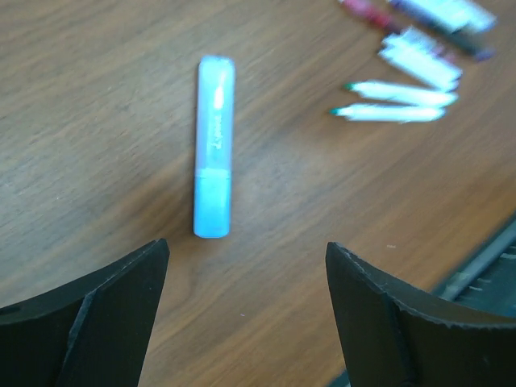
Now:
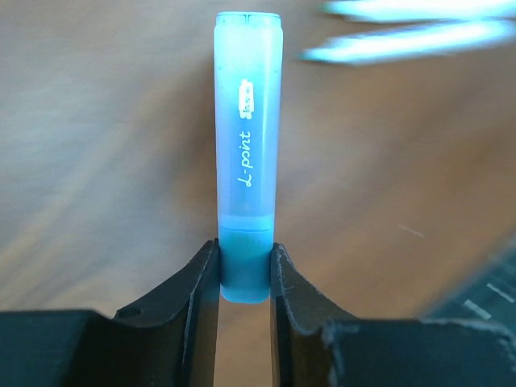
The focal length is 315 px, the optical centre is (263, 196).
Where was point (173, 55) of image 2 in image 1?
[253, 97]
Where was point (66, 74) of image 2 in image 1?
[184, 97]
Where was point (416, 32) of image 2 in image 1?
[396, 109]
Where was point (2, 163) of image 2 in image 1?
[122, 150]
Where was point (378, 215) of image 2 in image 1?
[371, 232]
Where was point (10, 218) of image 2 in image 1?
[112, 194]
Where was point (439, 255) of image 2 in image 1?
[413, 273]
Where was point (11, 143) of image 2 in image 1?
[133, 136]
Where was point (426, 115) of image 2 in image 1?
[402, 163]
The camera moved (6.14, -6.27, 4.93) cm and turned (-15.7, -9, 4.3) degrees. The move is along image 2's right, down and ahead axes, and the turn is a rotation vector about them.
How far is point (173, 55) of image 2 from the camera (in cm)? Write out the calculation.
Match in image 1: (253, 97)
Lens distortion: small
Without the rotation = (253, 97) rotated by (15.7, 9, -4.3) degrees = (293, -12)
Parallax in x = 293 - 173 = 120 px
Pixels from centre = 293 - 263 = 30 px
Depth = (focal length * move right - pixels from centre * move ahead) / parallax = (315 * 6.14 - 30 * 4.93) / 120 = (1934.1 - 147.9) / 120 = 1786.2 / 120 = 14.9 cm
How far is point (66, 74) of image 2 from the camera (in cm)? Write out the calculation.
Match in image 1: (184, 97)
Lens distortion: small
Without the rotation = (184, 97) rotated by (15.7, 9, -4.3) degrees = (217, 1)
Parallax in x = 217 - 66 = 151 px
Pixels from centre = 217 - 263 = -46 px
Depth = (focal length * move right - pixels from centre * move ahead) / parallax = (315 * 6.14 - (-46) * 4.93) / 151 = (1934.1 - (-226.78)) / 151 = 2160.88 / 151 = 14.3 cm
